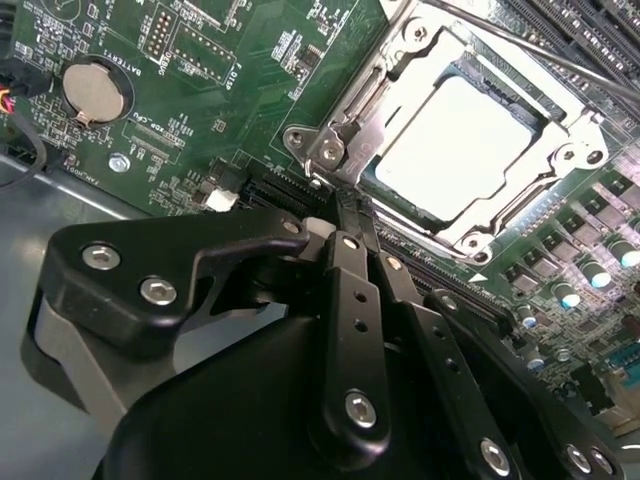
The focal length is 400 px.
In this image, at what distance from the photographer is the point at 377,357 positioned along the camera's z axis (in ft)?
0.250

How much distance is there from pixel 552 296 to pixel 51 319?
0.193 metres

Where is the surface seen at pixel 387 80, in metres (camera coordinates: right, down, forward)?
(0.022, -0.050, 0.126)

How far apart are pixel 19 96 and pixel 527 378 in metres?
0.170

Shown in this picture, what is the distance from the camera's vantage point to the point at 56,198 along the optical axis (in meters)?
0.148

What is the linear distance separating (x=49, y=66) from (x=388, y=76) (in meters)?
0.115

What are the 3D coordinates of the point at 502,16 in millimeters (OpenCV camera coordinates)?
(56, -67, 118)

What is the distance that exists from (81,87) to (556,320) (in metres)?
0.224

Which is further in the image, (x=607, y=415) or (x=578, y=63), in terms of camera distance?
(x=607, y=415)

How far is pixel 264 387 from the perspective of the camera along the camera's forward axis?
0.220 ft

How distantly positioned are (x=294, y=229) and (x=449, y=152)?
0.064 m

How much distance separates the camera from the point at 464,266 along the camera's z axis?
0.175m

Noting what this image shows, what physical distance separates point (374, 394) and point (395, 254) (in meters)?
0.105

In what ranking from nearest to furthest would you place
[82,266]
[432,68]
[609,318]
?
[82,266] < [432,68] < [609,318]

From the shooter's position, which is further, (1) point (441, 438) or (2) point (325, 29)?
(2) point (325, 29)

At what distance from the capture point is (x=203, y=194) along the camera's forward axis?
159mm

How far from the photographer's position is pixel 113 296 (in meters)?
0.065

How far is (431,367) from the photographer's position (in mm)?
80

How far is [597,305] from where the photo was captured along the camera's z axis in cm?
18.5

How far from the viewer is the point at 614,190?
15.0 cm

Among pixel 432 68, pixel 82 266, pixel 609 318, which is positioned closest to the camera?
pixel 82 266

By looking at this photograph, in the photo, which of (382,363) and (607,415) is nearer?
(382,363)

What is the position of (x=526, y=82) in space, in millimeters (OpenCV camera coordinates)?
(68, -51, 129)
